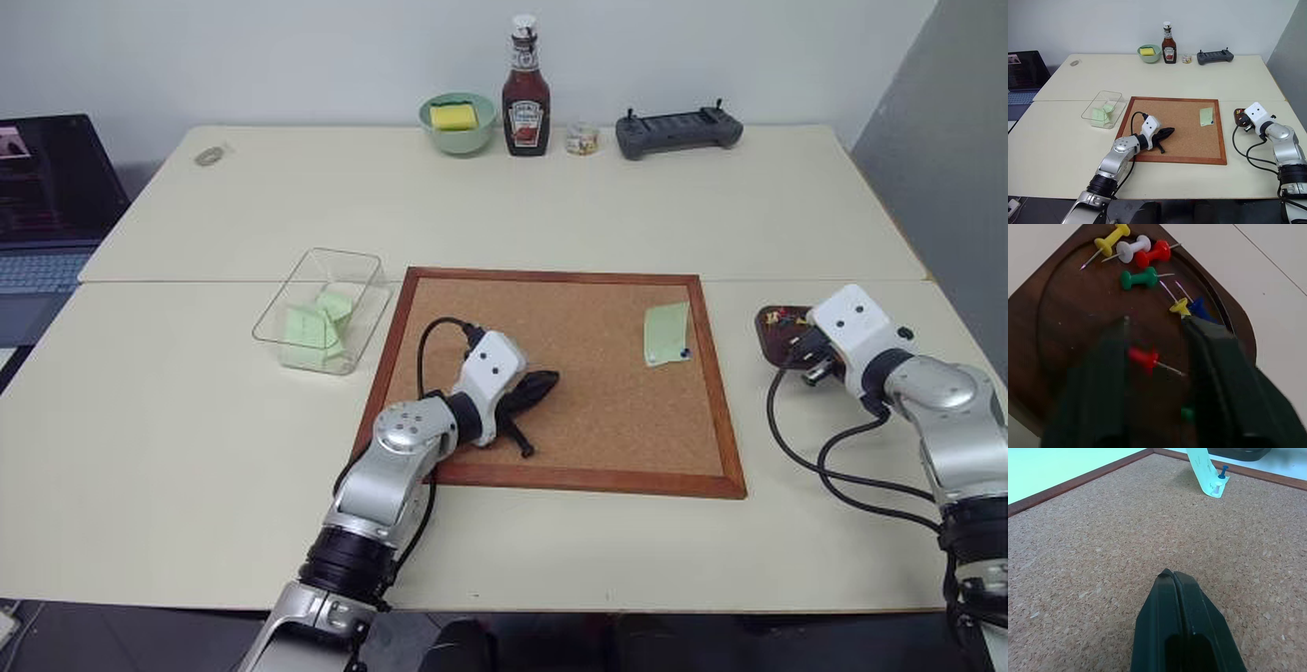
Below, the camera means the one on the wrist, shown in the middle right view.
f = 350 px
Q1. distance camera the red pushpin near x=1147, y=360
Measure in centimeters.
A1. About 14.5 cm.

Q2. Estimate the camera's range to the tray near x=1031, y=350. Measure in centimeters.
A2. About 11.5 cm.

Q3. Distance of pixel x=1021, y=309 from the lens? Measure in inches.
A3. About 4.6 in.

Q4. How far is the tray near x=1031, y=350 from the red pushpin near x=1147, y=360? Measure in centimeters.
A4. About 4.8 cm.

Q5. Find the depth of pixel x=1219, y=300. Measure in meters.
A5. About 0.187 m.

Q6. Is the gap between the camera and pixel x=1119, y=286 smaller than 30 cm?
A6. Yep.

